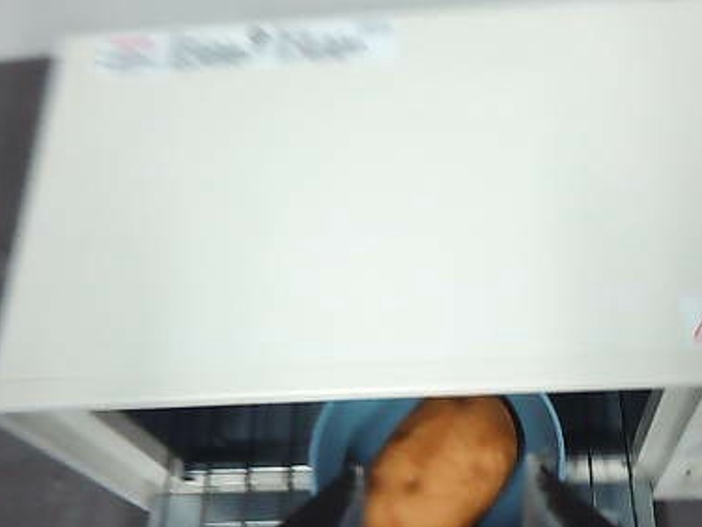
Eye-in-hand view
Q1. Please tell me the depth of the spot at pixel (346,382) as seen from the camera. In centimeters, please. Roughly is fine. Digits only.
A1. 34

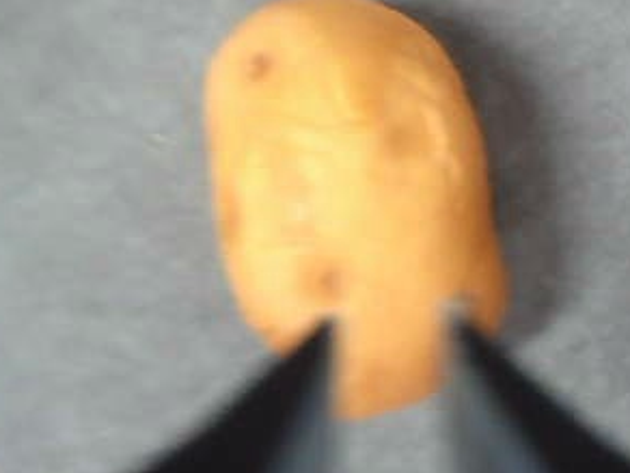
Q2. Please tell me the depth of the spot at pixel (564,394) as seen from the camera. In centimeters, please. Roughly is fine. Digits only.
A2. 23

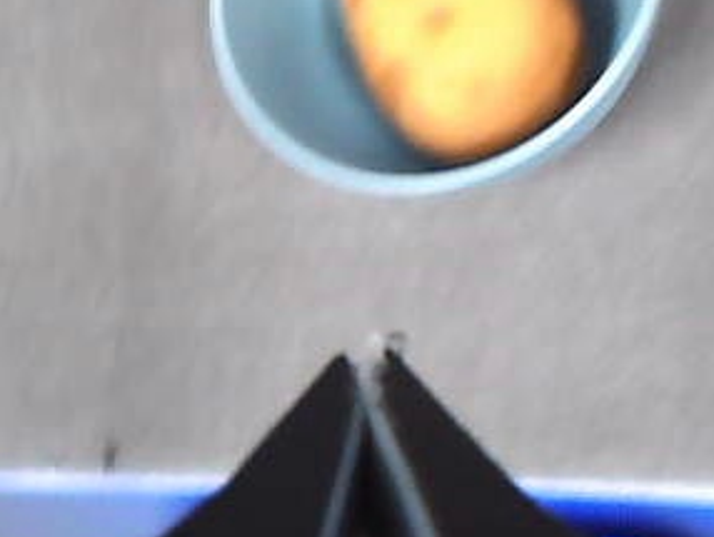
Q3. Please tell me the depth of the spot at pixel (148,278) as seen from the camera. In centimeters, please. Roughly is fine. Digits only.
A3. 35

